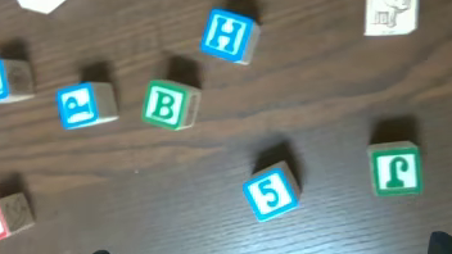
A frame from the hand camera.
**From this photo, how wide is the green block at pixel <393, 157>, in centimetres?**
3.1 centimetres.

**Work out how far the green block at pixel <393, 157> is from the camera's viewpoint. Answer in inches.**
10.6 inches.

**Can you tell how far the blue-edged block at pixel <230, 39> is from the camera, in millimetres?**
284 millimetres.

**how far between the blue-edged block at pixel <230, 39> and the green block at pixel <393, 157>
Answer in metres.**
0.134 metres.

